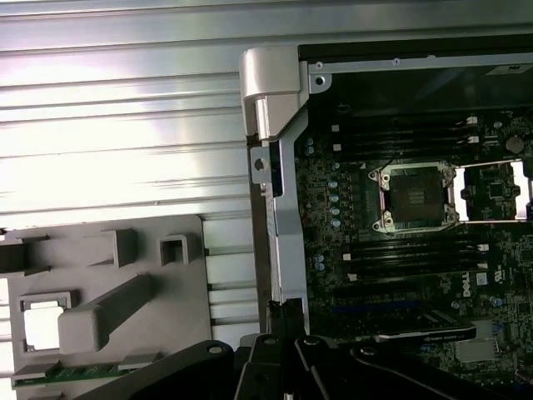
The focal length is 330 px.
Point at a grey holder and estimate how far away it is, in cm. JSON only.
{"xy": [126, 249], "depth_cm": 34.6}
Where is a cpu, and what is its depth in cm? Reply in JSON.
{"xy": [42, 326], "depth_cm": 34.7}
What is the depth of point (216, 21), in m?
0.372
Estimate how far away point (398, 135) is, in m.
0.358
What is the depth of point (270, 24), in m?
0.373
